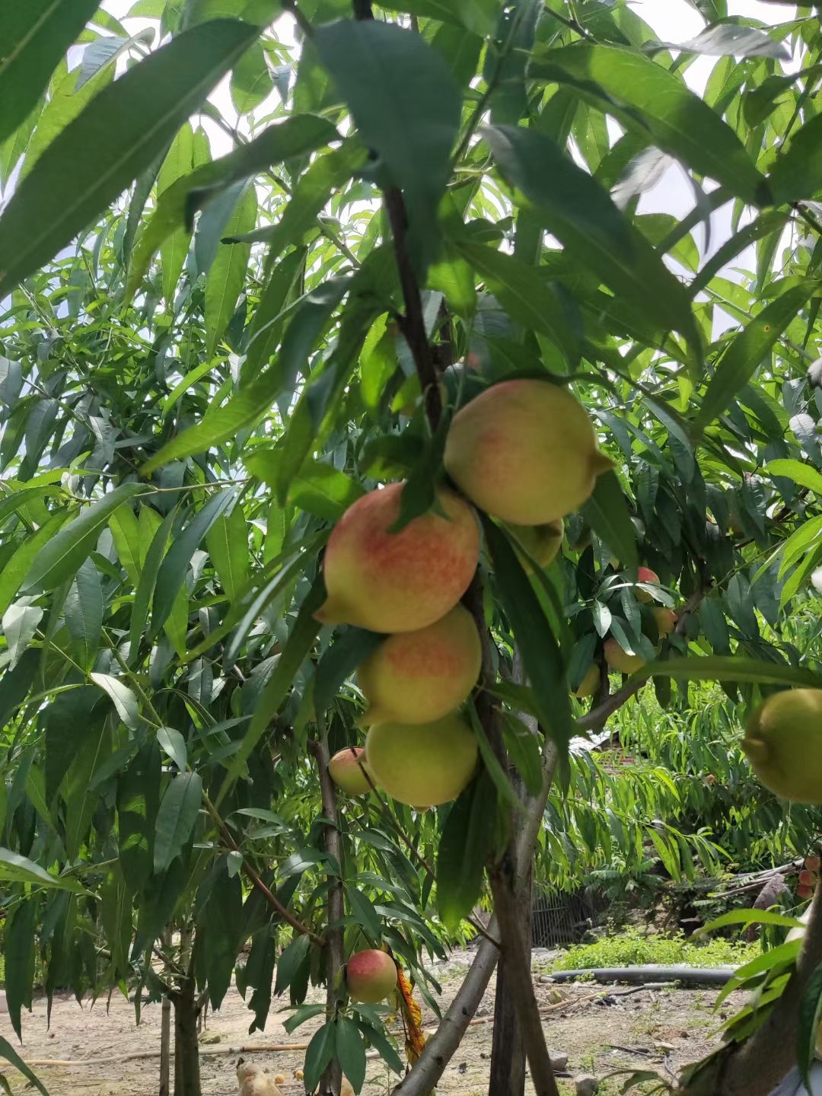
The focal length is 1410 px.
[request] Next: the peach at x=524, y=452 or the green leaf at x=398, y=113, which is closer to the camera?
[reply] the green leaf
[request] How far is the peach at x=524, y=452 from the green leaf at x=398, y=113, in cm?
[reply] 19 cm
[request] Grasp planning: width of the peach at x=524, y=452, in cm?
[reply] 7 cm
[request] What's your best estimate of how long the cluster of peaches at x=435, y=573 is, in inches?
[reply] 8 in
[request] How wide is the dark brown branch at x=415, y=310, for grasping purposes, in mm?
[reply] 10 mm
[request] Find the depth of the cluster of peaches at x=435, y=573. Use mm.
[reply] 635 mm
